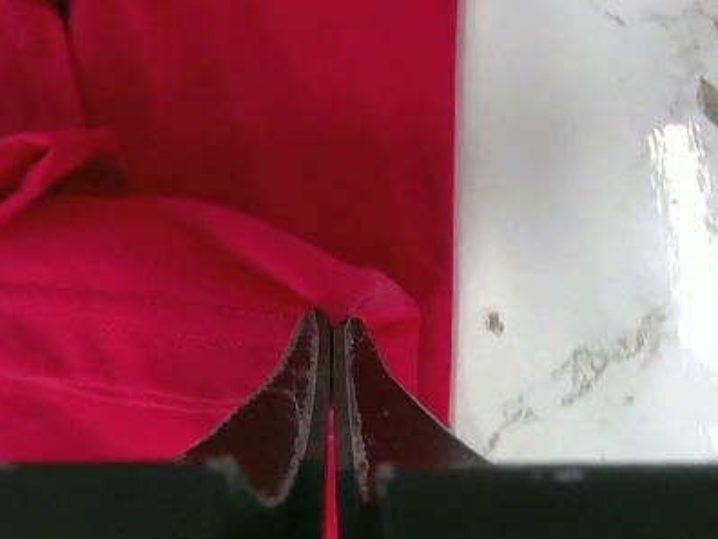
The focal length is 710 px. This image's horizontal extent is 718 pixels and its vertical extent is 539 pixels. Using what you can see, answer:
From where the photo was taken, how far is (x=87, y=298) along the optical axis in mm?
170

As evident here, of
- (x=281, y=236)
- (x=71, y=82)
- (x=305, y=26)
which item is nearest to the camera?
(x=281, y=236)

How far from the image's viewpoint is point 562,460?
212 millimetres

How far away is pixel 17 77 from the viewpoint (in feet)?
0.69

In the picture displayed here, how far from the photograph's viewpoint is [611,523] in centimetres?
3.3

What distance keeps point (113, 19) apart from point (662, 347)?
178 mm

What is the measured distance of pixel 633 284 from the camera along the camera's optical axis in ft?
0.62

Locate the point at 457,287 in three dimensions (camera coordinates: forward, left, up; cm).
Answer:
(20.4, -2.8, -0.5)

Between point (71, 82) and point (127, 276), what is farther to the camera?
point (71, 82)

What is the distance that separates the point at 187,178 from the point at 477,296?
91mm

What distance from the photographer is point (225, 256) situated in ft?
0.54

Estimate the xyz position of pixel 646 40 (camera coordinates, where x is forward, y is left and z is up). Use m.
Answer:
(0.170, -0.070, 0.056)

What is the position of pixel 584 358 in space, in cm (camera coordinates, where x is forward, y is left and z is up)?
(20.0, -6.3, -2.5)

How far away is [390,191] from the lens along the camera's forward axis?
19.5 centimetres

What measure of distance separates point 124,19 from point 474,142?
4.13 inches

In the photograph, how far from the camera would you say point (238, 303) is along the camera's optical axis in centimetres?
16.4

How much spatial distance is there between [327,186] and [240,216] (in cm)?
3.8

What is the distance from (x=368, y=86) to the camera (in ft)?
0.61

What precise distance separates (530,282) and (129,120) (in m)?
0.12

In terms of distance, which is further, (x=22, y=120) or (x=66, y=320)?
(x=22, y=120)

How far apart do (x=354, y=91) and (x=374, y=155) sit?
18 millimetres

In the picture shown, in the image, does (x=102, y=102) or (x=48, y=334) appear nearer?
(x=48, y=334)

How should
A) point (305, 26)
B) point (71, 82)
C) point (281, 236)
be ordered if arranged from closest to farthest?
point (281, 236) < point (305, 26) < point (71, 82)
